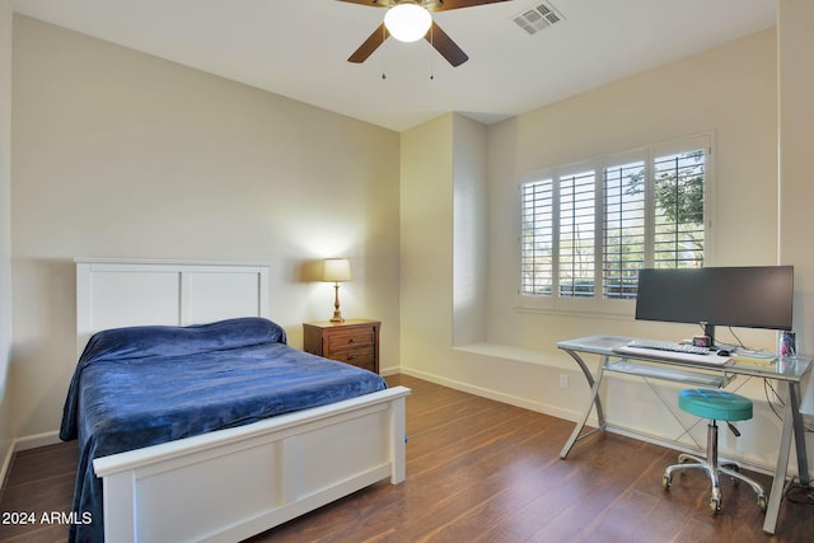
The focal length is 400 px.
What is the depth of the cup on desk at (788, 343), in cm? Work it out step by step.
Edge pixels: (787, 330), (787, 356)
True size: about 14.6 cm
Size in the image = 356 - 330 = 26 px
Distance = focal length * true size / size in the image = 400 * 14.6 / 26 = 224.6 cm
